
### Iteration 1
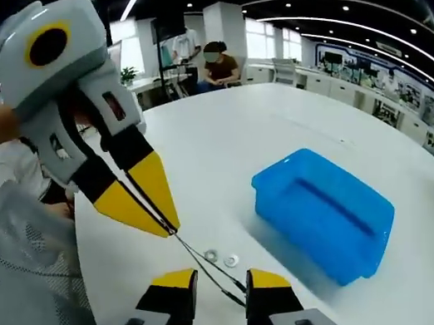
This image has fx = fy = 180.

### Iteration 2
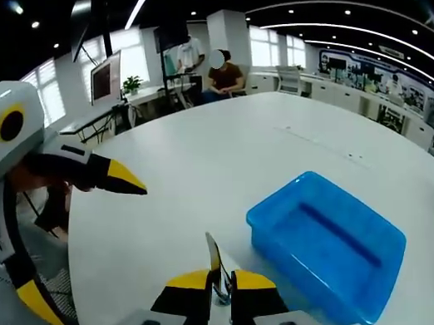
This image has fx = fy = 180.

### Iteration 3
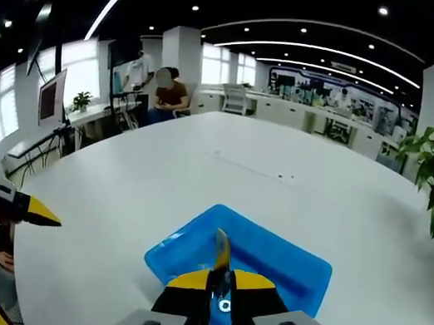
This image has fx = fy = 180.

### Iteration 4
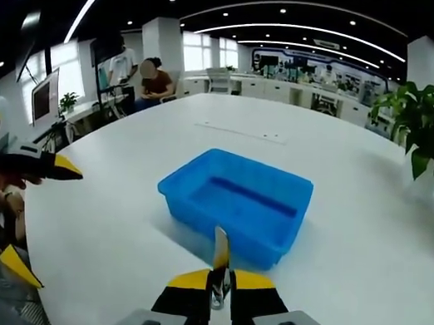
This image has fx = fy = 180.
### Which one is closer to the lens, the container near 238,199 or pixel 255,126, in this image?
The container near 238,199.

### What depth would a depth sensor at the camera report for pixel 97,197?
About 272 mm.

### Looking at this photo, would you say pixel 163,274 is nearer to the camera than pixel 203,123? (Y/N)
Y.

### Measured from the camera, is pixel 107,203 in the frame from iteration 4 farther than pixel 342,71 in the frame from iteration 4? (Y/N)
N.

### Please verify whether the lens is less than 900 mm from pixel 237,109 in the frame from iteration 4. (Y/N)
Y.

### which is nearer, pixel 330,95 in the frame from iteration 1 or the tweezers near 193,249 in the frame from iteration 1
The tweezers near 193,249 in the frame from iteration 1.

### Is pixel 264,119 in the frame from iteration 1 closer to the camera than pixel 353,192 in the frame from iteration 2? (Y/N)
N.

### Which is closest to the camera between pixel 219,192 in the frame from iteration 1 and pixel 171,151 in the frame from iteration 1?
Pixel 219,192 in the frame from iteration 1.

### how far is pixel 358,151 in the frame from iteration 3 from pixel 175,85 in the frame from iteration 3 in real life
About 2393 mm.

